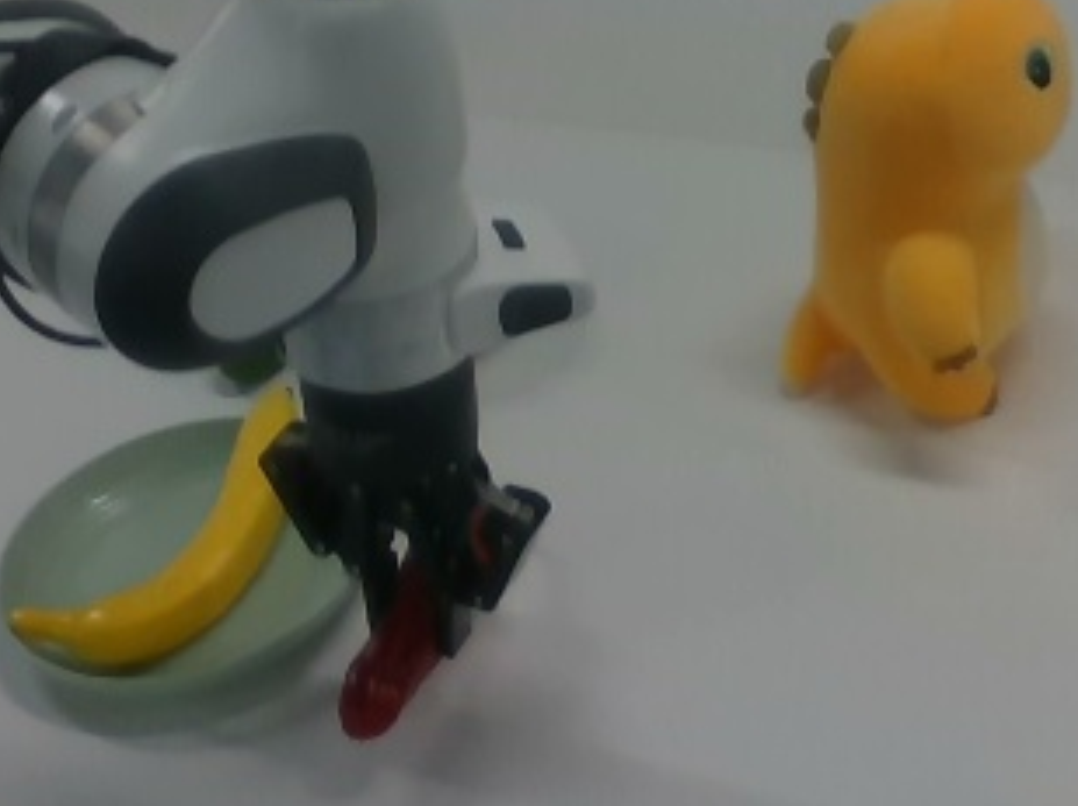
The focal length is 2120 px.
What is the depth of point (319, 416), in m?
0.88
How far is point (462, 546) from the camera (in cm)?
95.0
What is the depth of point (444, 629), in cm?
95.9
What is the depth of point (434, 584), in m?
0.94
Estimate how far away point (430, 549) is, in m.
0.92
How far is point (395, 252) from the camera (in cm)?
81.3
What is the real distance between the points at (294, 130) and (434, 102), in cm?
6.1
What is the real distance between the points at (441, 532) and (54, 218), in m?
0.26
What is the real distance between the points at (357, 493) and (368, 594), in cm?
7.5
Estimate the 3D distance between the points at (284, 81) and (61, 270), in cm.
10.2
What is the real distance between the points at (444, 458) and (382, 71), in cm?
19.6
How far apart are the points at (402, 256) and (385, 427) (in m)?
0.09
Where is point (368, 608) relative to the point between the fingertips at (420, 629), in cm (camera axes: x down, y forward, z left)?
-1.1, -0.9, 2.4
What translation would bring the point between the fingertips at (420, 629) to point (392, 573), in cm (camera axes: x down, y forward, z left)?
-2.7, -0.5, 1.3
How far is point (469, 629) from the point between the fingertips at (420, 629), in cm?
3.2
